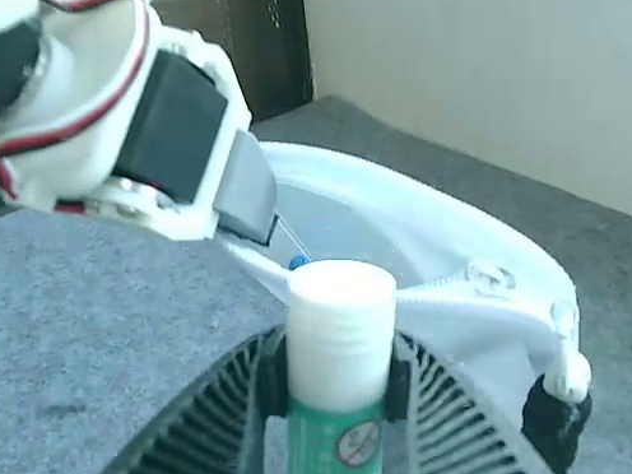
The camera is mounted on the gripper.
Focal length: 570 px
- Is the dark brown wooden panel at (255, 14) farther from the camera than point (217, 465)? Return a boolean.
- True
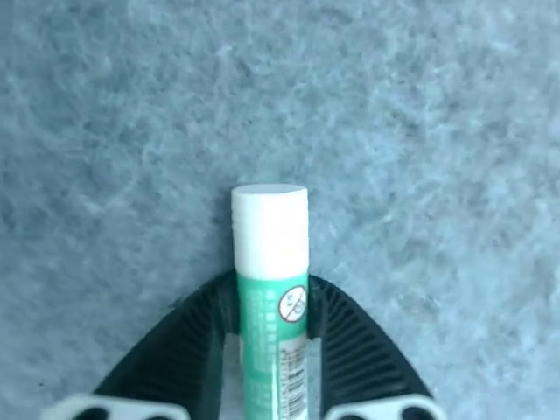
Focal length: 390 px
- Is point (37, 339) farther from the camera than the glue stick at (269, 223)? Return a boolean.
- True
